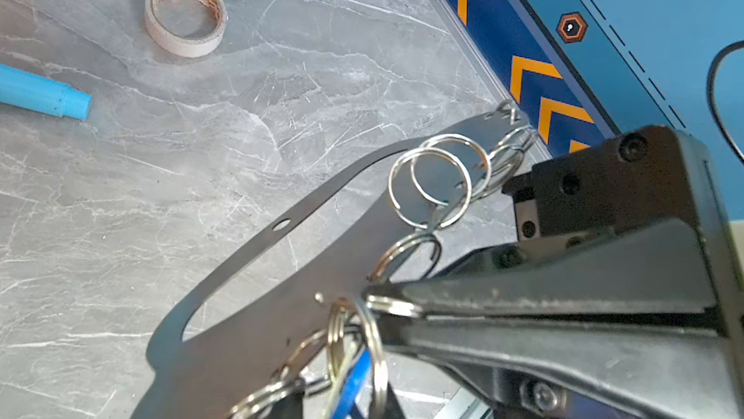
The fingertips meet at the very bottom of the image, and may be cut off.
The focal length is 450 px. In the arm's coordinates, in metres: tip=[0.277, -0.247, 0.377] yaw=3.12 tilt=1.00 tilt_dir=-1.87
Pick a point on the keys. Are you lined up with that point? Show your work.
Keys: at (360, 367)
Spot straight below the gripper: (333, 410)
Offset right in the picture ≈ 0.001 m
Offset up in the picture ≈ 0.007 m
Picture right, in the arm's axes = (cos(yaw), sin(yaw)) = (cos(3.12), sin(3.12)) = (-1.000, 0.022)
Picture up, in the arm's axes = (-sin(yaw), cos(yaw)) = (-0.022, -1.000)
Move = offset right · picture right + offset up · picture up = 0.001 · (-1.000, 0.022) + 0.007 · (-0.022, -1.000) = (-0.001, -0.007) m
Target = tip + move = (0.277, -0.247) + (-0.001, -0.007) = (0.276, -0.254) m
Length of the move = √((-0.001)² + (-0.007)²) = 0.007 m
Lined up (within 0.02 m)? 0.007 < 0.02, so yes
